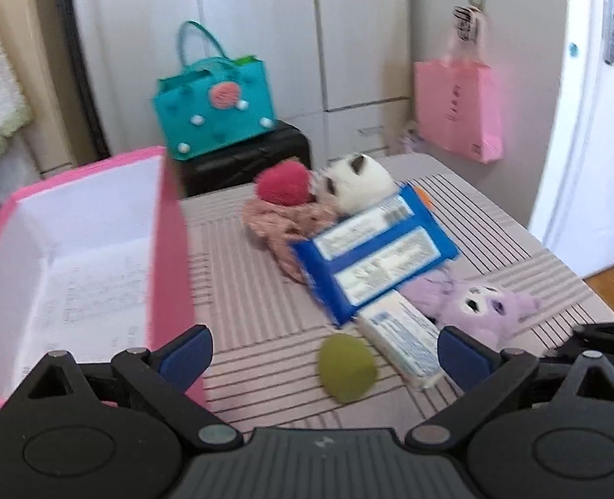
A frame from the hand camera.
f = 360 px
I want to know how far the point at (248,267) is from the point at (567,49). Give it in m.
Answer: 0.808
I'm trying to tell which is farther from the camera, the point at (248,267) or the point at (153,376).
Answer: point at (248,267)
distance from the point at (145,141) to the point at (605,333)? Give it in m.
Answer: 1.134
